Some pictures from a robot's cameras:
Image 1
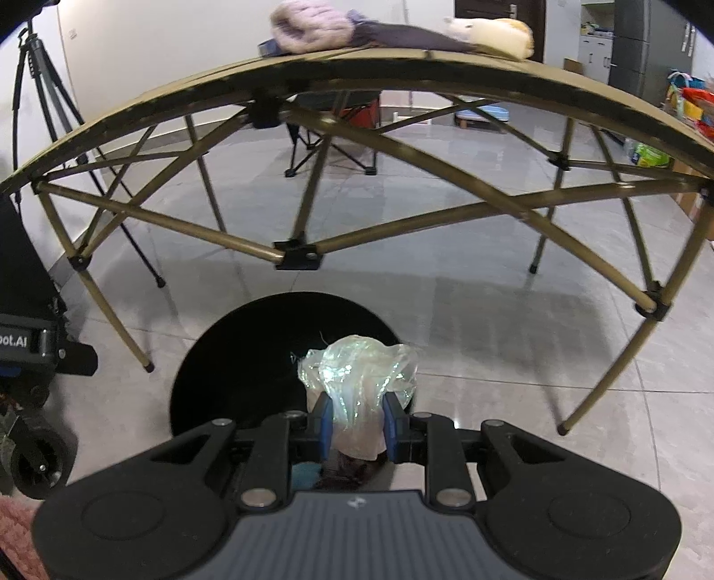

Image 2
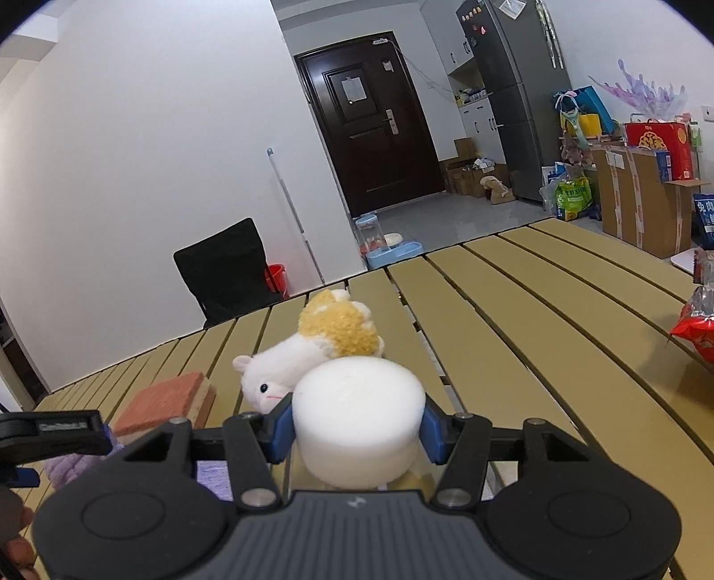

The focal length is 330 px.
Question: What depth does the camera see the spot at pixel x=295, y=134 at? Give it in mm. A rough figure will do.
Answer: About 1377 mm.

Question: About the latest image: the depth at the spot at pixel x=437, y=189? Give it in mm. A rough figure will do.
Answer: About 3671 mm.

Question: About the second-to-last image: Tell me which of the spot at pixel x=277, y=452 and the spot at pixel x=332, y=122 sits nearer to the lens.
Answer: The spot at pixel x=277, y=452.

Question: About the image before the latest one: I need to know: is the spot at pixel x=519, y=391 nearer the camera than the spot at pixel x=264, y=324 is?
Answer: No.

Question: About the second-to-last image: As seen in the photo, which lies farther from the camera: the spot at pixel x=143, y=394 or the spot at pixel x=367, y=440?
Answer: The spot at pixel x=143, y=394.

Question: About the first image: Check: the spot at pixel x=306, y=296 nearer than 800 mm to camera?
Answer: Yes.

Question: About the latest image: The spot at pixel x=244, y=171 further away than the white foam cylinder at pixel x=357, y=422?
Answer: Yes.

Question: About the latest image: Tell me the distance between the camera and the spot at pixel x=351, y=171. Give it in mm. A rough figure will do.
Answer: About 3542 mm.

